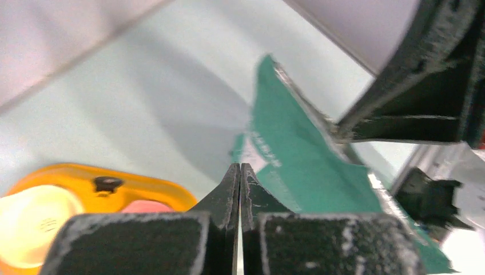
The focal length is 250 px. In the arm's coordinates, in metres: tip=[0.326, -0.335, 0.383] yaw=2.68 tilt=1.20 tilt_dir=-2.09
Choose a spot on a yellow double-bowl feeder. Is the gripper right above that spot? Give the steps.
Yellow double-bowl feeder: pixel (66, 190)
Going straight down, the gripper lands at: (216, 203)
Error right in the image ≈ -0.260 m
Error up in the image ≈ 0.016 m
Image right, in the arm's axes = (cos(yaw), sin(yaw)) = (cos(2.68), sin(2.68)) = (-0.895, 0.445)
Image up, in the arm's axes = (-sin(yaw), cos(yaw)) = (-0.445, -0.895)
Move = error right · image right + error up · image up = -0.260 · (-0.895, 0.445) + 0.016 · (-0.445, -0.895) = (0.226, -0.130) m
Goal = tip + move = (0.326, -0.335) + (0.226, -0.130) = (0.552, -0.465) m
Length of the move = √(0.226² + (-0.130)²) = 0.261 m
Lined up (within 0.02 m)? 0.261 ≥ 0.02, so no
